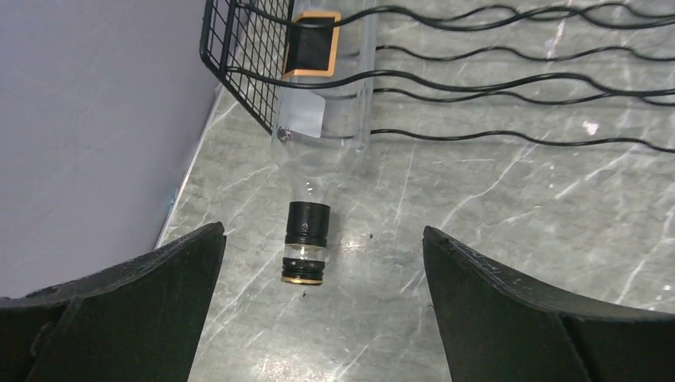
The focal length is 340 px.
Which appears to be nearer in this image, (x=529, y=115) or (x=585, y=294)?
(x=585, y=294)

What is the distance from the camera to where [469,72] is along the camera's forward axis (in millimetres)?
305

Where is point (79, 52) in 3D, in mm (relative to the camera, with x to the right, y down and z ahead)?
(-156, -85, 206)

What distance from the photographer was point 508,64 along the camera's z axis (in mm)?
303

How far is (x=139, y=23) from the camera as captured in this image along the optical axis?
9.43 inches

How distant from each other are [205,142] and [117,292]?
26.5cm

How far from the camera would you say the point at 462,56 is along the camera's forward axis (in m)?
0.304

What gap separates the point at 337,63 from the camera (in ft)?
0.771

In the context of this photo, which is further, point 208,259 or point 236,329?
point 236,329

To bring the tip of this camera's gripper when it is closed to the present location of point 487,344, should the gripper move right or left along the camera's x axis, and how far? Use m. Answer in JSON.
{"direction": "right", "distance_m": 0.044}

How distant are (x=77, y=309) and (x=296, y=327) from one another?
236mm

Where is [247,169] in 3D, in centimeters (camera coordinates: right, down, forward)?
(-8.0, -2.2, 31.2)

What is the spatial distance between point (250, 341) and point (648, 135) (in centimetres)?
37.3

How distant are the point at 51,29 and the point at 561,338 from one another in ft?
0.856

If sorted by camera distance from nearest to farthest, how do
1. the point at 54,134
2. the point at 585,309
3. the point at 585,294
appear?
the point at 585,309
the point at 54,134
the point at 585,294

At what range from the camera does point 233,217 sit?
0.306 meters

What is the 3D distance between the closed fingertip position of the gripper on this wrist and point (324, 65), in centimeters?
13.3

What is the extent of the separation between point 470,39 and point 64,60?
0.309 m

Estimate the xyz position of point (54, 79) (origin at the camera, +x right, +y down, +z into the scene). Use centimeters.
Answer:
(-16.4, -6.6, 19.7)

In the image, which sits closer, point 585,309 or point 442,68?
point 585,309

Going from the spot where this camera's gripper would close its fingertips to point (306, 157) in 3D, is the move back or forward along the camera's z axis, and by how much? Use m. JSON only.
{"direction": "forward", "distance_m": 0.085}

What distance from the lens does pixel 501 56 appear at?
1.001 feet

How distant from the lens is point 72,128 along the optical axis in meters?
0.216

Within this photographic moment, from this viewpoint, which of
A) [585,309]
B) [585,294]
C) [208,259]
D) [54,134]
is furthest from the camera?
[585,294]

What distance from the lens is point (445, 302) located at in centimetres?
11.8

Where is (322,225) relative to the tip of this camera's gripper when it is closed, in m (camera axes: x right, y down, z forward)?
(-0.003, 0.004, 0.084)

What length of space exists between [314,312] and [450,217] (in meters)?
0.139
